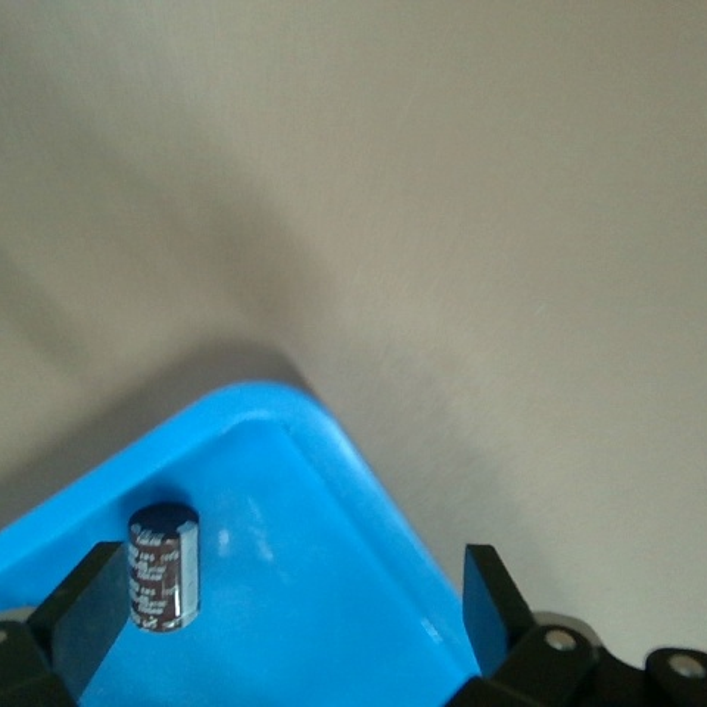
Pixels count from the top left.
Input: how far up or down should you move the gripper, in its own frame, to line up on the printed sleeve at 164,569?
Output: You'd move 2.6 cm down.
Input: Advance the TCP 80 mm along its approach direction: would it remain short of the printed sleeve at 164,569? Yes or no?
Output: No.
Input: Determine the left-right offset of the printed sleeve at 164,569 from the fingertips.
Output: It comes to 5.6 cm to the left.
